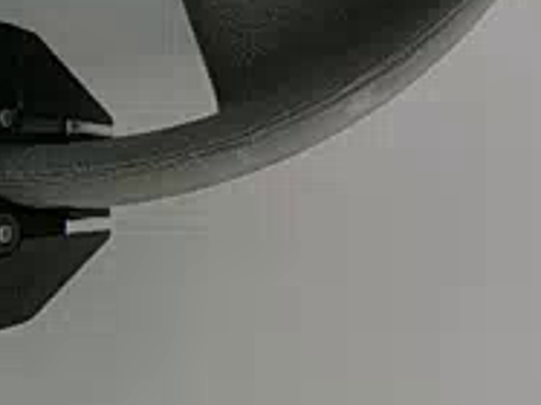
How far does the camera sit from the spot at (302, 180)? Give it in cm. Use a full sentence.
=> The spot at (302, 180) appears at a camera distance of 35.3 cm.
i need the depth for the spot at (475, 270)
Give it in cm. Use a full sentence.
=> The distance from the camera to the spot at (475, 270) comes out to 34.9 cm.
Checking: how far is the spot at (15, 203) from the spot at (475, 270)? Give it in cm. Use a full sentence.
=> The spot at (475, 270) lies at a distance from the spot at (15, 203) of about 27.5 cm.
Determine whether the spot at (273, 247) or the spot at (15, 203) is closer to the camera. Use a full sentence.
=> Comparing the spot at (273, 247) with the spot at (15, 203), the nearer to the camera is the spot at (15, 203).
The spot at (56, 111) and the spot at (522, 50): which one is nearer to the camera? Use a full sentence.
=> Of the spot at (522, 50) and the spot at (56, 111), the one nearer the lens is the spot at (56, 111).
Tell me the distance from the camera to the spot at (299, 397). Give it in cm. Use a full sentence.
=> The distance from the camera to the spot at (299, 397) is 34.4 cm.
